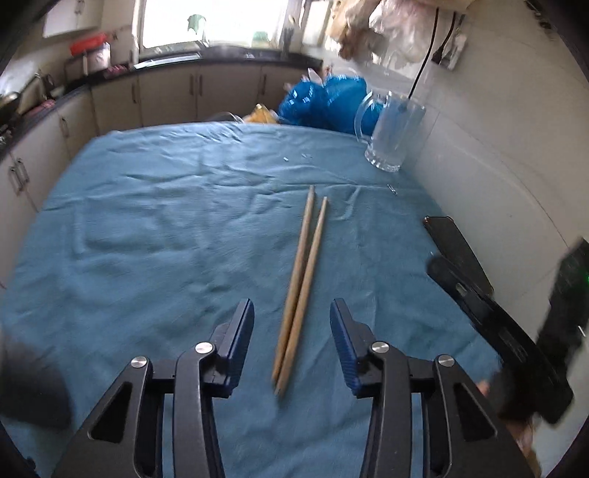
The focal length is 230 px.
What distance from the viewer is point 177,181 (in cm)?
26.4

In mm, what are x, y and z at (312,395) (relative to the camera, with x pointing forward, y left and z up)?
(145, -15, -114)

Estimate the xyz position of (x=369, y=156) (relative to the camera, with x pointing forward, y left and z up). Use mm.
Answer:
(410, -153, 178)

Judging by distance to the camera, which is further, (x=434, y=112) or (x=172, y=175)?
(x=434, y=112)

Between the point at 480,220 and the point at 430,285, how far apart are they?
0.930 ft

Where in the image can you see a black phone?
(457, 250)

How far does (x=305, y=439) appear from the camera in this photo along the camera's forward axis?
0.395 feet

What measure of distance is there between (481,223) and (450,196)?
4.28 inches

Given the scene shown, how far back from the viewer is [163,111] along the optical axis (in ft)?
3.307

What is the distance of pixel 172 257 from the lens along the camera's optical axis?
19.5cm

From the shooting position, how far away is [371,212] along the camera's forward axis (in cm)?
29.9

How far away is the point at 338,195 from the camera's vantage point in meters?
0.307

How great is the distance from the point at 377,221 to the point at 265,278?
0.176 metres

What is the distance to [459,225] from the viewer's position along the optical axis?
16.50 inches

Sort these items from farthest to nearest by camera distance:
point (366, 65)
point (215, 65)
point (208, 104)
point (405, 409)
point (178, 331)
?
1. point (208, 104)
2. point (215, 65)
3. point (366, 65)
4. point (178, 331)
5. point (405, 409)

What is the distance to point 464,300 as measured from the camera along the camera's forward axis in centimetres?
11.6

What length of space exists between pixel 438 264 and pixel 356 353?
4.37 inches

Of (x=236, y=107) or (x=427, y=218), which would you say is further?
(x=236, y=107)

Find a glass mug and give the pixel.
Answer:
(394, 138)
